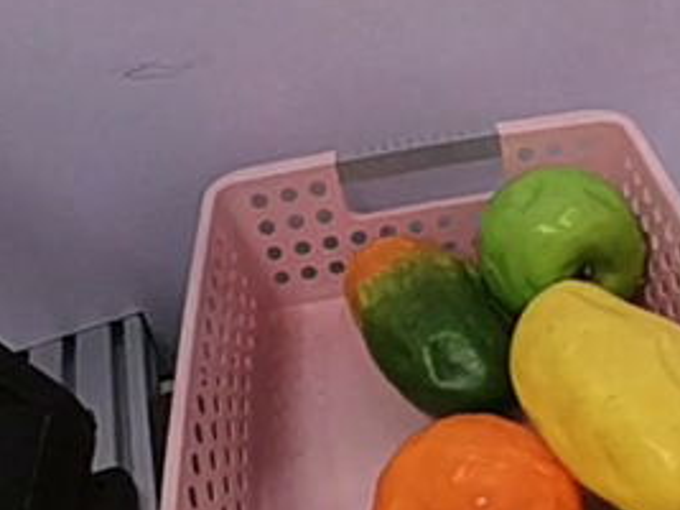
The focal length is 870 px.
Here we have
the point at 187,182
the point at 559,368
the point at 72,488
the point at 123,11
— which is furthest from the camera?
the point at 187,182

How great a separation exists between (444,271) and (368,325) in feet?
0.135

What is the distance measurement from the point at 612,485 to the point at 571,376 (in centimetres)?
3.9

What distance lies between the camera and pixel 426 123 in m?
0.459

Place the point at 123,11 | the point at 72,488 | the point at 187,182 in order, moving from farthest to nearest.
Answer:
the point at 187,182 > the point at 123,11 > the point at 72,488

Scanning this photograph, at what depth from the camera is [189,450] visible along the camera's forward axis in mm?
289

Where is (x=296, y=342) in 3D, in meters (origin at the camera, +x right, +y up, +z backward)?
(-0.022, -0.044, -0.434)

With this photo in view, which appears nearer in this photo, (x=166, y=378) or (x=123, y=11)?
(x=123, y=11)

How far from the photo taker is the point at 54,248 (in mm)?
453

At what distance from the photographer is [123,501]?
1.198 ft

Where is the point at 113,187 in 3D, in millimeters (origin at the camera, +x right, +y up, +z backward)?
(-118, 37, -442)

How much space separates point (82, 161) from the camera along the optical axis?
430 millimetres

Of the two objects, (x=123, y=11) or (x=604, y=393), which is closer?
(x=604, y=393)

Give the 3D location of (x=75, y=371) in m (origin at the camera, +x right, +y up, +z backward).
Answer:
(-0.146, -0.061, -0.458)

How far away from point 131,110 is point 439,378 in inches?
7.98

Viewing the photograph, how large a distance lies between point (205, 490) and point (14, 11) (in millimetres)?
240

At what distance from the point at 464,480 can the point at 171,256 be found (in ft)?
0.803

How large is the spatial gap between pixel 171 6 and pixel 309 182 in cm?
10.8

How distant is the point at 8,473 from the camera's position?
0.218 m

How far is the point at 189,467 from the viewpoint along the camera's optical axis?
28.4 centimetres

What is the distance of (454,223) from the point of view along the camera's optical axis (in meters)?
0.432

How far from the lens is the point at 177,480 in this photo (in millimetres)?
273

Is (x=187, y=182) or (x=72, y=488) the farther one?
(x=187, y=182)
